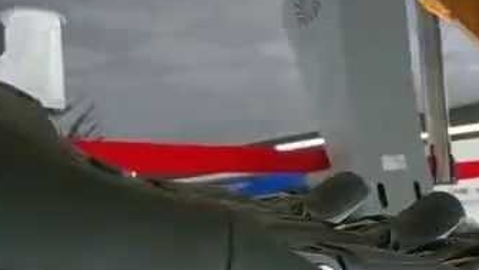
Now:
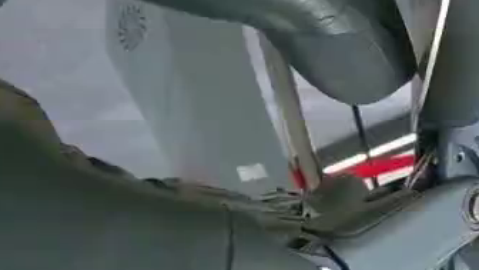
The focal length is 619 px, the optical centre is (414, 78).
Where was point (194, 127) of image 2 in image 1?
[349, 111]
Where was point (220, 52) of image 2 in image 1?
[383, 39]
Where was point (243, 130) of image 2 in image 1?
[391, 119]
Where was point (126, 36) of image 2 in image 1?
[301, 11]
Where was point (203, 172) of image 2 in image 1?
[349, 153]
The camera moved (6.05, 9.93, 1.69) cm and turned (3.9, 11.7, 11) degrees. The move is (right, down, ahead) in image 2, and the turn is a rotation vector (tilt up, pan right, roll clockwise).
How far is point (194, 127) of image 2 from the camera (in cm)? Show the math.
Match in image 1: (349, 111)
Lens distortion: small
Corrected for the turn = (349, 111) rotated by (-3.9, -11.7, -11) degrees = (229, 181)
Shift in y = 181 - 127 = 54 px
Pixels from centre = 181 - 78 = 103 px
Depth = (focal length * move down - pixels from centre * move ahead) / shift = (619 * 9.93 - 103 * 1.69) / 54 = (6146.67 - 174.07) / 54 = 5972.6 / 54 = 110.6 cm
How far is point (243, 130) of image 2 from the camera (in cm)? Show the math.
Match in image 1: (391, 119)
Lens distortion: small
Corrected for the turn = (391, 119) rotated by (-3.9, -11.7, -11) degrees = (275, 179)
Shift in y = 179 - 130 = 49 px
Pixels from centre = 179 - 78 = 101 px
Depth = (focal length * move down - pixels from centre * move ahead) / shift = (619 * 9.93 - 101 * 1.69) / 49 = (6146.67 - 170.69) / 49 = 5975.98 / 49 = 122.0 cm
